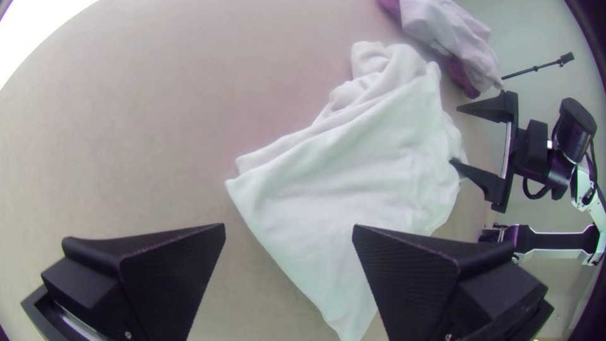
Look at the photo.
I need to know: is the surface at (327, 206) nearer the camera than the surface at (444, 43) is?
Yes
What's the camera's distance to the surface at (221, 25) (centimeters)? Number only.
14.7
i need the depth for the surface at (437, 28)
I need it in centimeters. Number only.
21.1
